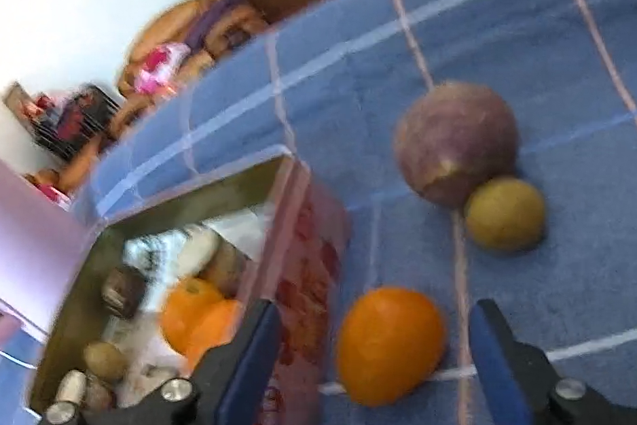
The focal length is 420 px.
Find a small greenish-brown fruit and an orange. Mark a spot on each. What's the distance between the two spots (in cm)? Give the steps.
Small greenish-brown fruit: pixel (504, 223), depth: about 13.5 cm
Orange: pixel (391, 344), depth: about 11.9 cm
Gap across the image: about 5.3 cm
Depth gap = 13.5 - 11.9 = 1.6 cm
Straight-line distance = sqrt(gap across the image^2 + depth gap^2) = sqrt(5.3^2 + 1.6^2) = 5.5 cm
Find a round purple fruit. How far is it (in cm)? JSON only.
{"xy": [456, 143], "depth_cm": 14.0}
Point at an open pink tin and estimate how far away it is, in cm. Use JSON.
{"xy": [310, 283], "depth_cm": 16.3}
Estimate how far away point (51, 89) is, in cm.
320.5
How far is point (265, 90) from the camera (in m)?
0.249
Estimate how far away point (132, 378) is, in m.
0.208
